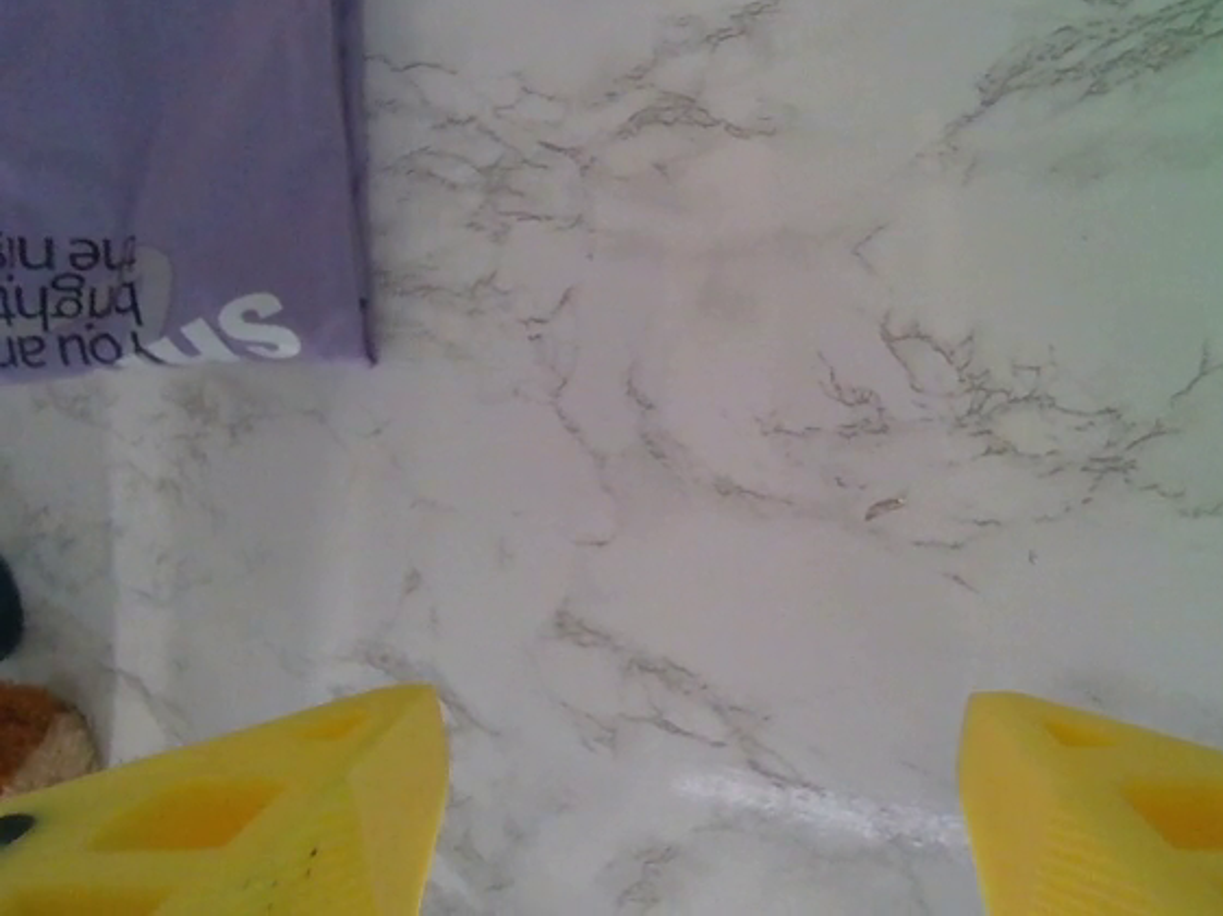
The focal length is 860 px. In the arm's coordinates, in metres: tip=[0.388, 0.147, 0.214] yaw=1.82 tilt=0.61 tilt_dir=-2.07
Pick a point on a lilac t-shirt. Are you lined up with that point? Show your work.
Lilac t-shirt: pixel (175, 131)
Where the gripper would land, going straight down: (998, 499)
Gap right in the image ≈ -0.333 m
Gap up in the image ≈ 0.146 m
Image right, in the arm's axes = (cos(yaw), sin(yaw)) = (cos(1.82), sin(1.82)) = (-0.247, 0.969)
Image up, in the arm's axes = (-sin(yaw), cos(yaw)) = (-0.969, -0.247)
Move = gap right * image right + gap up * image up = -0.333 * (-0.247, 0.969) + 0.146 * (-0.969, -0.247) = (-0.059, -0.359) m
New position = tip + move = (0.388, 0.147) + (-0.059, -0.359) = (0.329, -0.212) m
Distance to move = sqrt((-0.059)^2 + (-0.359)^2) = 0.364 m
Lined up (within 0.02 m)? 0.364 >= 0.02, so no
